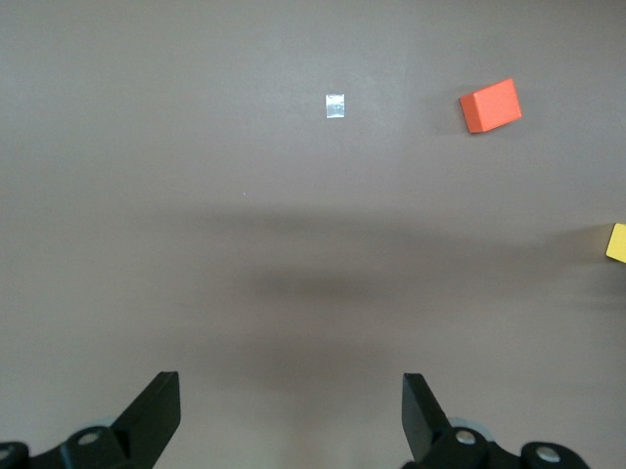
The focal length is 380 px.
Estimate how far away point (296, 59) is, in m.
0.484
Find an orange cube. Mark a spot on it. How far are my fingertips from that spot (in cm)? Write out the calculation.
Where the fingertips would meet: at (292, 381), depth ≈ 16.4 cm
Orange cube: at (492, 106), depth ≈ 45.5 cm
Forward = object depth − fingertip depth = 45.5 − 16.4 = 29.1 cm
Right of the fingertips ≈ 22.3 cm
Down from the fingertips ≈ -22.2 cm
Total distance = √(forward² + right² + down²) = √(29.1² + 22.3² + (-22.2)²) = 42.9 cm
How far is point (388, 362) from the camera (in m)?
0.595
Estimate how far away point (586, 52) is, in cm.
47.5
